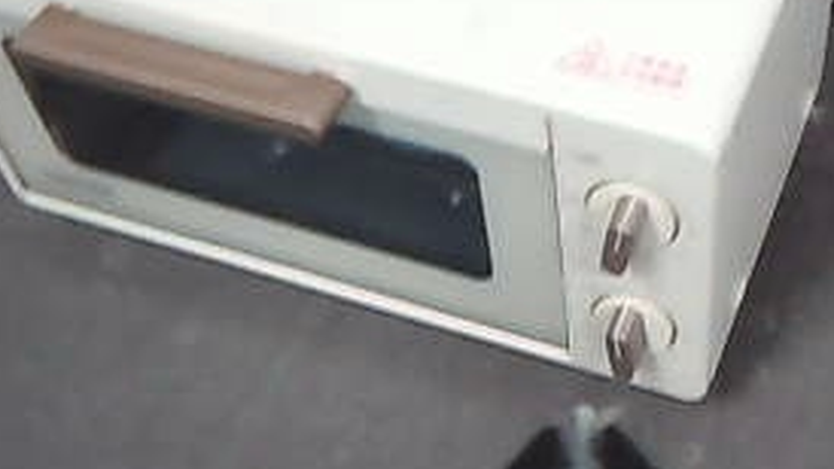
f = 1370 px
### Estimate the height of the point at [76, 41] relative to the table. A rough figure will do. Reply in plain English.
It's 7 inches up.

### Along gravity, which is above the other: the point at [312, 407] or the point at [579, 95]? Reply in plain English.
The point at [579, 95] is higher.

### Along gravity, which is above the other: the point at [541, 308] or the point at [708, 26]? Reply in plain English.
It's the point at [708, 26].

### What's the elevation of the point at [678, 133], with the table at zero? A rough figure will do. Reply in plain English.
It's 8 inches up.

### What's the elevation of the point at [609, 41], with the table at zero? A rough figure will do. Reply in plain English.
Its height is 8 inches.

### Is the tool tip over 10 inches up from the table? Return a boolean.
true

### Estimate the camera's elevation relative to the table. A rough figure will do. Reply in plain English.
It's 22 inches up.

